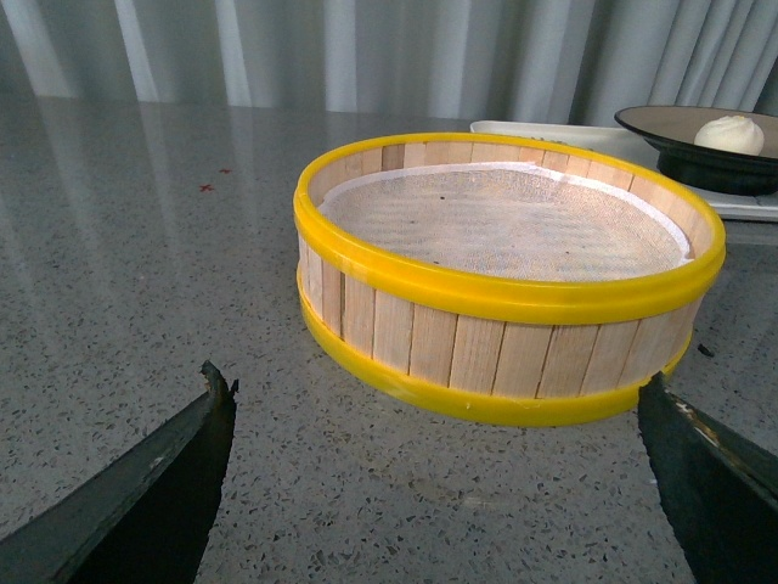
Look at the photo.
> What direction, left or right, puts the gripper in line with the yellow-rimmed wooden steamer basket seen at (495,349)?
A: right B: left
A
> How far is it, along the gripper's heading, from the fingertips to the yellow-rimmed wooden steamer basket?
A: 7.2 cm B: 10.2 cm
A
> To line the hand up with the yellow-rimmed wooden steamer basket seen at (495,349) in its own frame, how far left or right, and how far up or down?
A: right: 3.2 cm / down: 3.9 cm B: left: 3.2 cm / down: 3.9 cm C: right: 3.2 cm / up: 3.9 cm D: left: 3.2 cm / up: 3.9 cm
A
